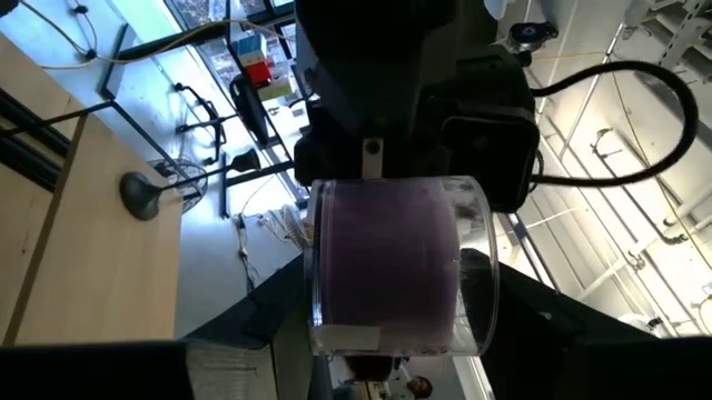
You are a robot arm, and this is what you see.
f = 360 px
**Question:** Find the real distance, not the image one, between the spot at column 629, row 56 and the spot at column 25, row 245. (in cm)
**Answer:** 290 cm

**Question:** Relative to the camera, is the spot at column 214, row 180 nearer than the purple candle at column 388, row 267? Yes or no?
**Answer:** no

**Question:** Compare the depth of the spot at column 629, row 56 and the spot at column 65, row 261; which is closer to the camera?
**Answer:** the spot at column 65, row 261

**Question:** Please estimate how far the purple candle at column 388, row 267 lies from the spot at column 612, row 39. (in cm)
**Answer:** 303 cm

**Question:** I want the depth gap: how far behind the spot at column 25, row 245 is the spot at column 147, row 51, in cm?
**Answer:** 182 cm

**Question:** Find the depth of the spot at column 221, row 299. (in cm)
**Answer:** 270 cm

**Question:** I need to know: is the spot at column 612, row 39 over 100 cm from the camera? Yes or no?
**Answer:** yes

